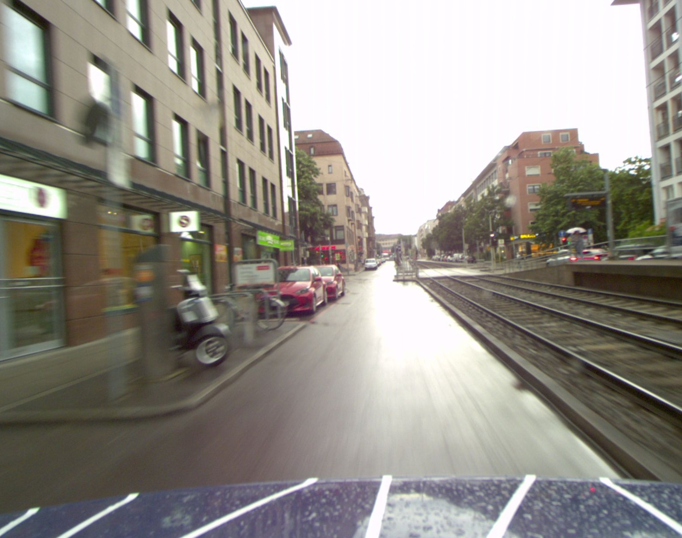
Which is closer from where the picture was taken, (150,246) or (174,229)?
(174,229)

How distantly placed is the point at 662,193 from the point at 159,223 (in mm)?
32892

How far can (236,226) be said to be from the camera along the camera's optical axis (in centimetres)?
1833

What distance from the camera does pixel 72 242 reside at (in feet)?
30.6

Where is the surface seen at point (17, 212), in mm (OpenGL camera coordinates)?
(-5610, 1007, -8187)

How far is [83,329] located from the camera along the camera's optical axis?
949cm

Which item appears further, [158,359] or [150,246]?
[150,246]

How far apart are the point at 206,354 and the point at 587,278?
17.3 m

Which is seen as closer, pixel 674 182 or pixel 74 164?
pixel 74 164

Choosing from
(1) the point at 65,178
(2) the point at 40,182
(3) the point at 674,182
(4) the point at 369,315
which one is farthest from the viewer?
(3) the point at 674,182

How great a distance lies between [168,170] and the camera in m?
13.2

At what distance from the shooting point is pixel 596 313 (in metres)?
10.3

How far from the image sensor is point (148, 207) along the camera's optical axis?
39.0ft

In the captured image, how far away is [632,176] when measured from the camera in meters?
35.8

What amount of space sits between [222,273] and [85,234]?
7.12 meters

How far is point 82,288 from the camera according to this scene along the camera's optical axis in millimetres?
9547

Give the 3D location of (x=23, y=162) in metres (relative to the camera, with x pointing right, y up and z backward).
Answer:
(-4.96, 1.69, -7.33)

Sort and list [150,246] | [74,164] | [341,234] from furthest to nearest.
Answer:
[341,234] > [150,246] > [74,164]

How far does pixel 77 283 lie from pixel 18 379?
2.74 m

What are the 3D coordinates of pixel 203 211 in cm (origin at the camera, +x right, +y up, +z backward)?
(-425, 183, -1406)

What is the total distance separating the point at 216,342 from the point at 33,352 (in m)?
5.10

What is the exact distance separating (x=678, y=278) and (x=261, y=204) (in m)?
17.8

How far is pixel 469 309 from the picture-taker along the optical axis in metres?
12.8
